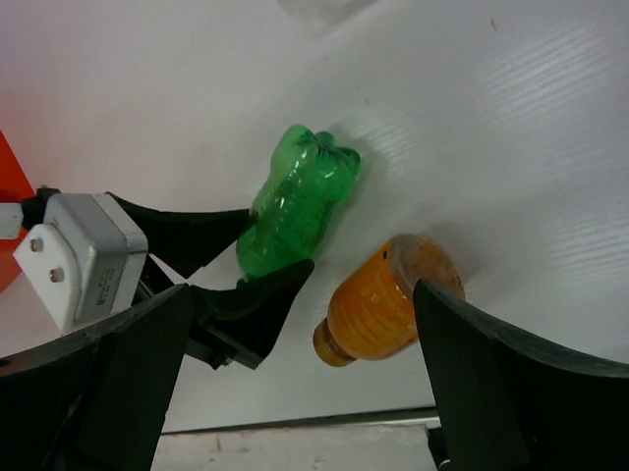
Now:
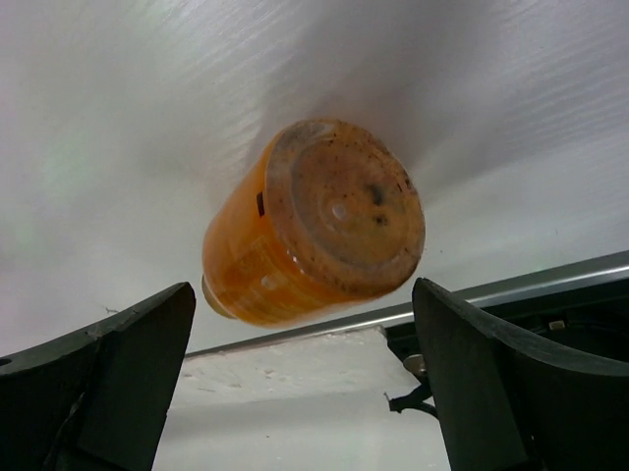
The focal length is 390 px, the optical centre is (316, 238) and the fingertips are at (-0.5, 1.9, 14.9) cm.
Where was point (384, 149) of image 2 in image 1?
[448, 261]
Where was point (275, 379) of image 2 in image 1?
[320, 469]
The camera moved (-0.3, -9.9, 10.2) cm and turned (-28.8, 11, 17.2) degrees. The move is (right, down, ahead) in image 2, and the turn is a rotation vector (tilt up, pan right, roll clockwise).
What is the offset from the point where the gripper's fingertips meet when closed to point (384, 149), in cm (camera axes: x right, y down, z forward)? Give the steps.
Same point in image 1: (448, 261)
Lens distortion: small
With the camera's turn undone = (448, 261) rotated by (28.8, -11, -17.2) degrees = (349, 25)
Disparity in y = 25 - 149 = -124 px
Pixels from centre = 25 - 238 = -213 px
Depth = (focal length * move down - pixels from centre * move ahead) / disparity = (390 * (-9.9) - (-213) * 10.2) / (-124) = (-3861 - (-2172.6)) / (-124) = -1688.4 / (-124) = 13.6 cm
Right of the camera = (x - centre x) * depth / focal length = (384 - 316) * 13.6 / 390 = 2.4 cm
Down from the camera = (y - centre y) * depth / focal length = (149 - 238) * 13.6 / 390 = -3.1 cm
Offset = (right, down, depth) - fingertips = (2.4, -3.1, 13.6) - (-0.5, 1.9, 14.9) = (2.9, -5.0, -1.3) cm
Would the fingertips close on that exact spot? no
